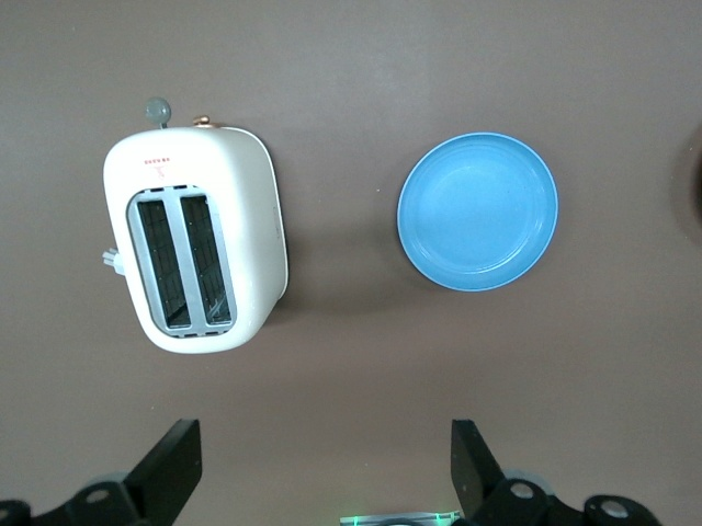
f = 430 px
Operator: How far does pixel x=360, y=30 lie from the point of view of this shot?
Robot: About 490 millimeters
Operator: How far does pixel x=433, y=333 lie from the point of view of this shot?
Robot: About 593 millimeters
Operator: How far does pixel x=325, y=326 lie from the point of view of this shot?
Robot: About 593 millimeters
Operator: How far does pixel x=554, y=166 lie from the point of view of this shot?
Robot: About 528 millimeters
